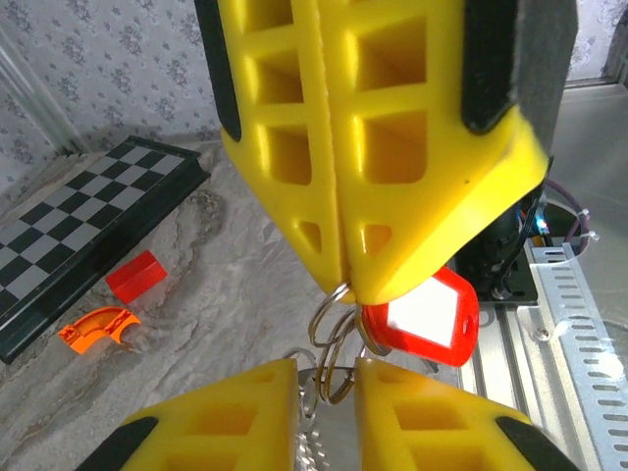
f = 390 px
| distant one of the red-tagged key located at [433, 323], the red block located at [135, 277] | The red block |
| the red block located at [135, 277]_width | 4.0cm |
